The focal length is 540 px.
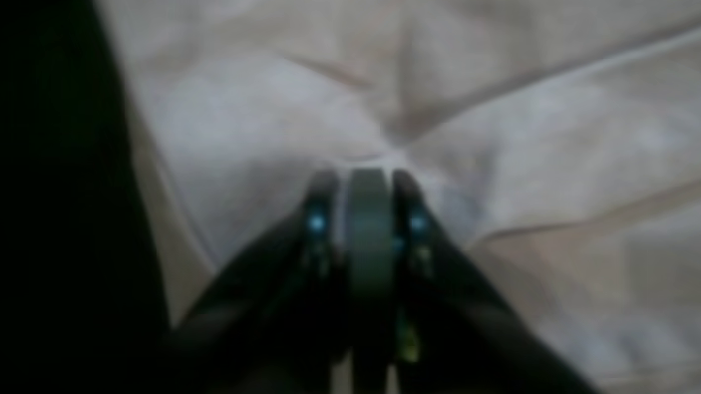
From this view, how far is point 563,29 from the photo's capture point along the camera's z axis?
124 millimetres

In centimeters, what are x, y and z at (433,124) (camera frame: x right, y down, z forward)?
(2.0, -1.7, 13.2)

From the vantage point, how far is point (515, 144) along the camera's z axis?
12.6 centimetres

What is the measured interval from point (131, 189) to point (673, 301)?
145mm

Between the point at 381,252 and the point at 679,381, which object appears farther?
the point at 679,381

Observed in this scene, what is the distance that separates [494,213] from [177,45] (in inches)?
3.59

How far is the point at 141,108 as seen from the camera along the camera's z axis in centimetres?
14.7

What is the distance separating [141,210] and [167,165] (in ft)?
0.062

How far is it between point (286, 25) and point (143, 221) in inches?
2.69

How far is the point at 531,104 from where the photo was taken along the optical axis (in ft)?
0.413

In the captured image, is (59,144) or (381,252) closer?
(381,252)

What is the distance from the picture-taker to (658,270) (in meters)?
0.126

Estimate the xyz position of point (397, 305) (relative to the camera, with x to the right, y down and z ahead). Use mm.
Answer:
(8, 19, 92)

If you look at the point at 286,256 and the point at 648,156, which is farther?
the point at 648,156

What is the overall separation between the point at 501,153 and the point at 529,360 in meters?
0.070

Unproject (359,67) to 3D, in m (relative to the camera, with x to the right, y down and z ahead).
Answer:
(0.002, -0.032, 0.136)

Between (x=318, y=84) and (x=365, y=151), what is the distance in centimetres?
2.0

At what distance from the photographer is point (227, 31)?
0.140 m

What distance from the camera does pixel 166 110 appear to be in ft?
0.477

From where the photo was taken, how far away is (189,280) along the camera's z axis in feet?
0.500

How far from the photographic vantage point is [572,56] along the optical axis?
0.124m
